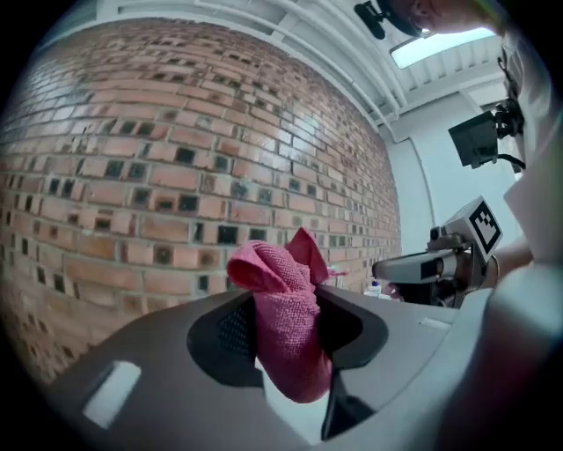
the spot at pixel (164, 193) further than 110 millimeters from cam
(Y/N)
Y

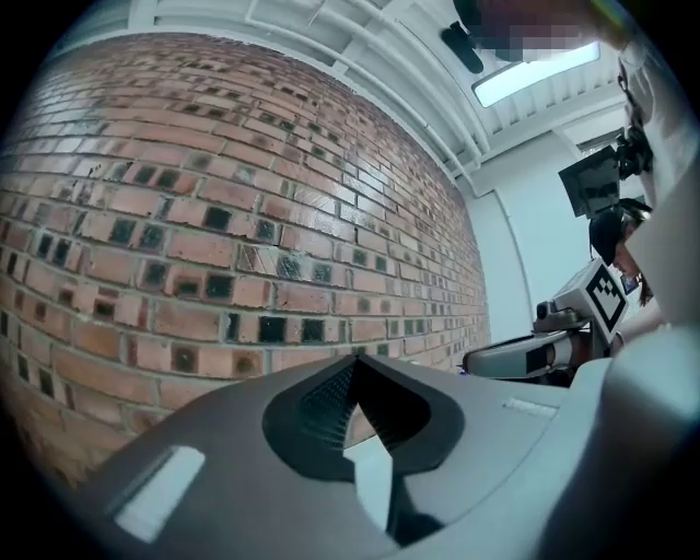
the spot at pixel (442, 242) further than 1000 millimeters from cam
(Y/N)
N

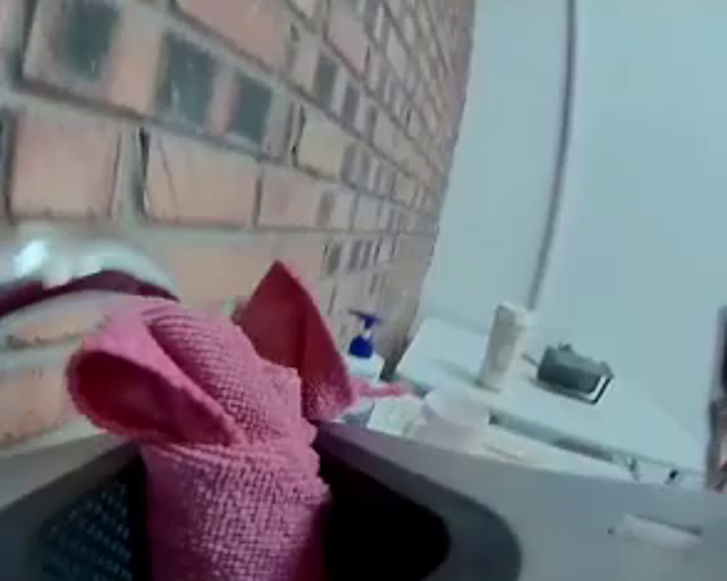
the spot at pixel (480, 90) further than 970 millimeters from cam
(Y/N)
Y

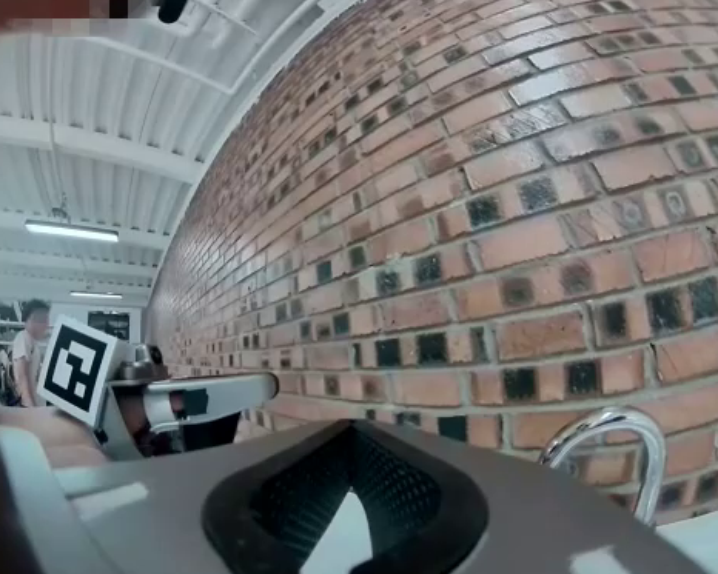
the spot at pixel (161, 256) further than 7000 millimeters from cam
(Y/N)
N

